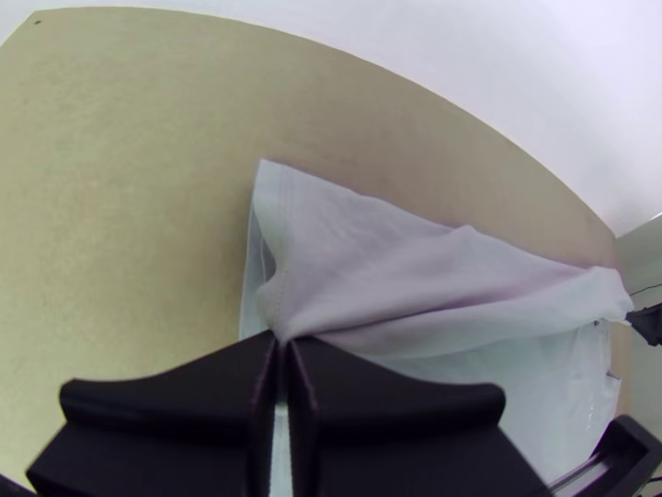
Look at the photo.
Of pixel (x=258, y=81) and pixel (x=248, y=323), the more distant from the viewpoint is pixel (x=258, y=81).
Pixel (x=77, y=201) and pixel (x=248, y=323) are 11.6 centimeters apart.
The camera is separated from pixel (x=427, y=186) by 24.8 centimeters.
